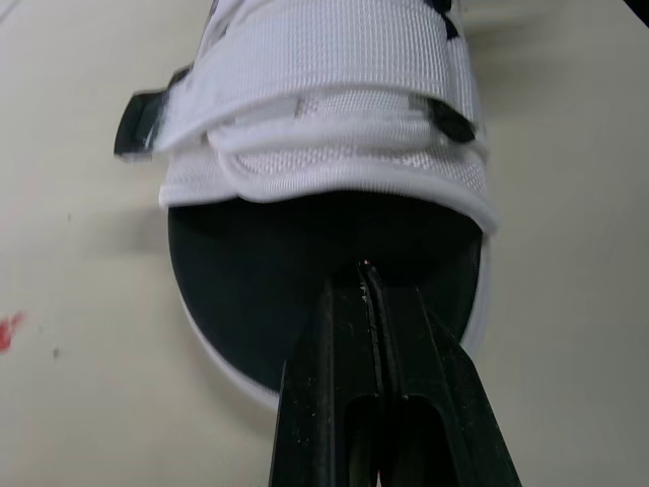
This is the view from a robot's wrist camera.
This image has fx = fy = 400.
distance from camera to point (186, 264): 4.3 inches
black sole position in the image: (238, 279)
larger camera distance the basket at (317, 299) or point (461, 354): not in view
point (387, 353) z-depth: 2.5 inches
